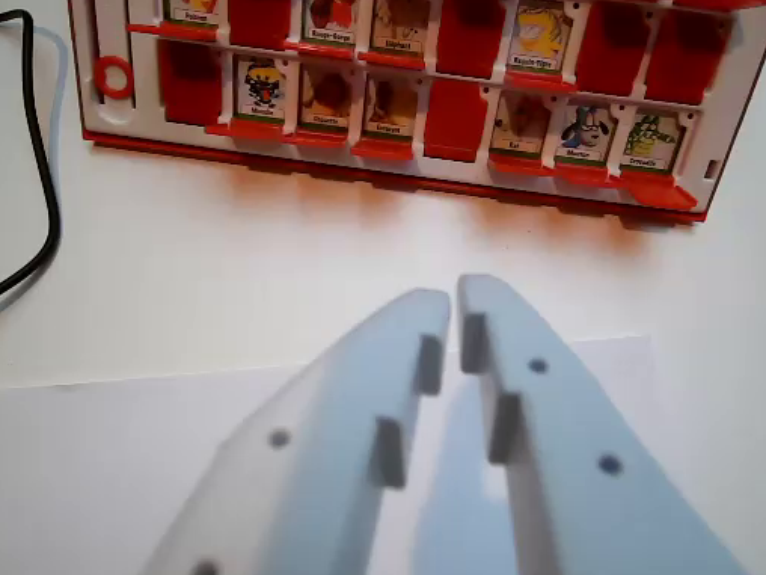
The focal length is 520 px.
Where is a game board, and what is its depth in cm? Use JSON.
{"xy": [107, 30], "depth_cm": 24.1}
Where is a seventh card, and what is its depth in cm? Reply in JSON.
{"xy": [585, 133], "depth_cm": 24.5}
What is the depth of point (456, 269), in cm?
24.9
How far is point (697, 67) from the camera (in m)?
0.23
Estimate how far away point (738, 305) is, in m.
0.24
